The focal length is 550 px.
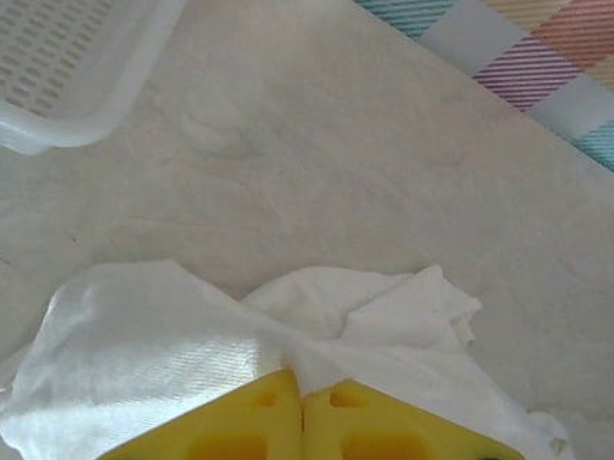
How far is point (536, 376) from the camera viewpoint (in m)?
0.519

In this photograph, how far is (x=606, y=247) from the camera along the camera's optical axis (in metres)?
0.652

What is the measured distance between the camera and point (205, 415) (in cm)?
7.6

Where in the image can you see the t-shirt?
(139, 333)

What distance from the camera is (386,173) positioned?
51.1cm

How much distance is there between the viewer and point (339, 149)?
1.617 ft

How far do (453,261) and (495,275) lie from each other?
54 mm

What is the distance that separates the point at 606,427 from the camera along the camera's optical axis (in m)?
0.545

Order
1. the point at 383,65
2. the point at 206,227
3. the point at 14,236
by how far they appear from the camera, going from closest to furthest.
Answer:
the point at 14,236 → the point at 206,227 → the point at 383,65

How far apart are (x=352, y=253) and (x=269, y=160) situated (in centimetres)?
10.3

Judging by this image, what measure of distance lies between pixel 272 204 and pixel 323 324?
0.332ft

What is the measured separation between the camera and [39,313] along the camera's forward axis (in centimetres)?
32.7

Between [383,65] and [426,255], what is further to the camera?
[383,65]

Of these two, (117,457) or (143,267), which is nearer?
(117,457)

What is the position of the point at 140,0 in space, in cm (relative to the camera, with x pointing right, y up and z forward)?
(-11.6, 16.0, 37.2)

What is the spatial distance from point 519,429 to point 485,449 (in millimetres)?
418

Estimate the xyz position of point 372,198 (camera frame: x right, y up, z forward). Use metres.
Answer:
(0.058, 0.029, 0.493)

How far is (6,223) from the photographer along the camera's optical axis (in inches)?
13.14
